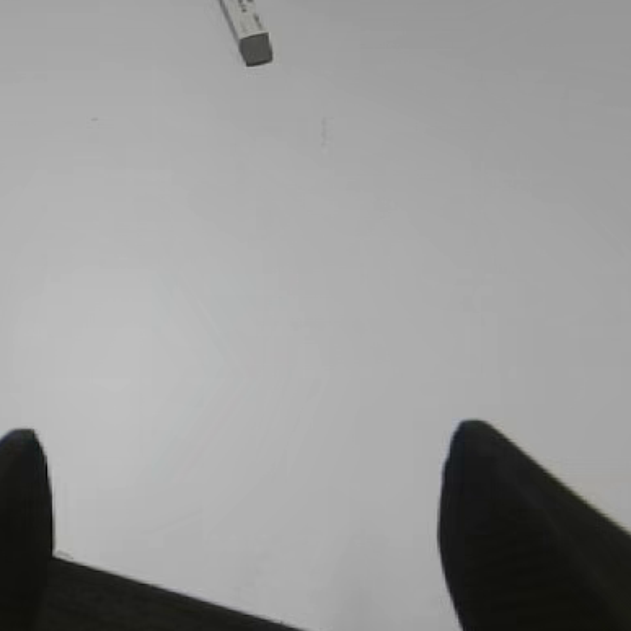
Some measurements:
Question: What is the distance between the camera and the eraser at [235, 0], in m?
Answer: 0.432 m

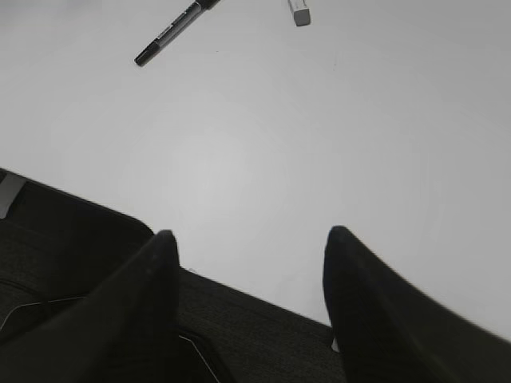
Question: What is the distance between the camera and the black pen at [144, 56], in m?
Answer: 0.384 m

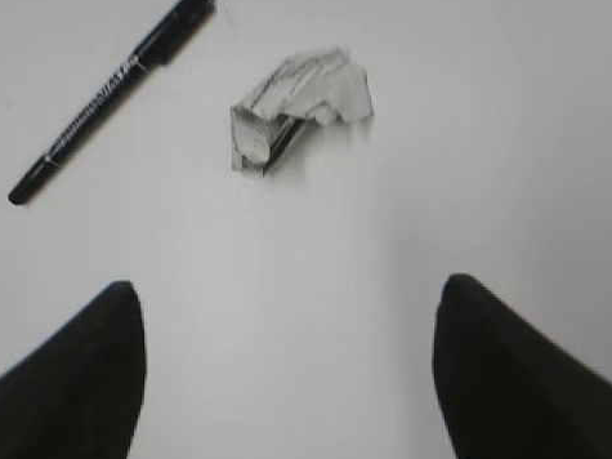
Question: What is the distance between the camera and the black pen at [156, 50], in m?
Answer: 0.301 m

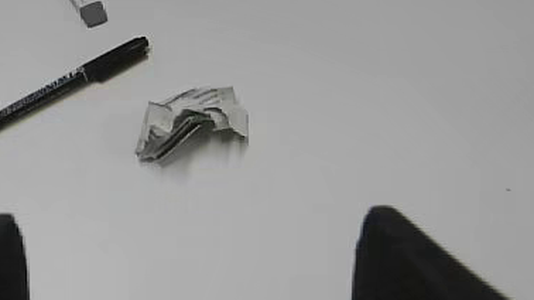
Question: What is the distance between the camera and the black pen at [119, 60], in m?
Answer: 0.444 m

